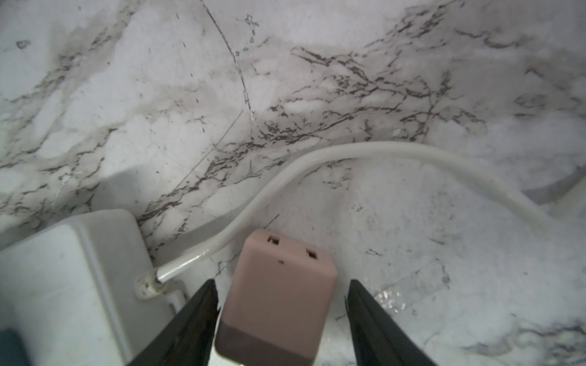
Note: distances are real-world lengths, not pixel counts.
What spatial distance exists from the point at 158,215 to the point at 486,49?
0.624 ft

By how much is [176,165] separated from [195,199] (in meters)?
0.021

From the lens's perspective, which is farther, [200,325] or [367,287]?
[367,287]

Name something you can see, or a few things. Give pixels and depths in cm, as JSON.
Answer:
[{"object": "white power strip", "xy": [63, 285], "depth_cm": 8.2}, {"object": "dusty pink plug", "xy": [285, 269], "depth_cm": 8.2}, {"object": "marble table", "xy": [412, 78], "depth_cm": 10.5}]

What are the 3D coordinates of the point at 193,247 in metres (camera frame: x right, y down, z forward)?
(-0.051, 0.036, 0.112)

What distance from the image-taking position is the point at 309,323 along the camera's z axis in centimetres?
8.0

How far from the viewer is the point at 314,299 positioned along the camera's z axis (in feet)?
0.264

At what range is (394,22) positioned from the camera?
106 millimetres

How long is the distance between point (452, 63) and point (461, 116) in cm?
2.6

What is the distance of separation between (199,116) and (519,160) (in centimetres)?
16.5

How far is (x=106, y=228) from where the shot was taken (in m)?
0.095

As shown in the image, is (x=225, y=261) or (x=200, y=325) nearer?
(x=200, y=325)

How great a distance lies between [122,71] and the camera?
0.386 ft

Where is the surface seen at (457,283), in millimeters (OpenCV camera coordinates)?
(85, 49, 101)

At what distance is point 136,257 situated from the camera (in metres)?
0.104

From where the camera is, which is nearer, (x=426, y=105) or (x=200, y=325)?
(x=200, y=325)

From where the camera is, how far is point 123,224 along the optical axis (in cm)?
10.4

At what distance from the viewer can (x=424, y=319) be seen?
102mm
